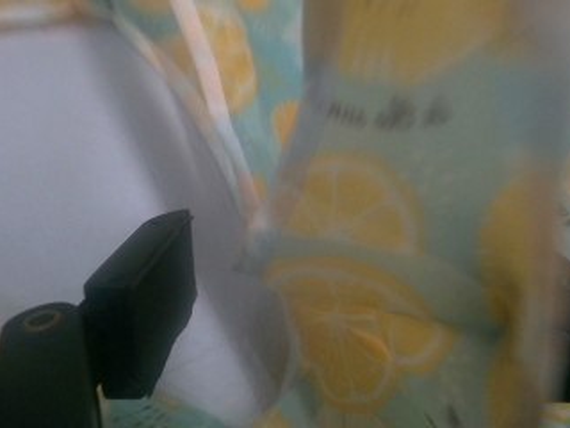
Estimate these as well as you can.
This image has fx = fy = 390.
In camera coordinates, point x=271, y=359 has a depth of 5 inches.
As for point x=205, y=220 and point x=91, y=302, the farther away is point x=205, y=220.
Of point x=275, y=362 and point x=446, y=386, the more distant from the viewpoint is point x=275, y=362.
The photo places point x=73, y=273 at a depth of 5 inches.
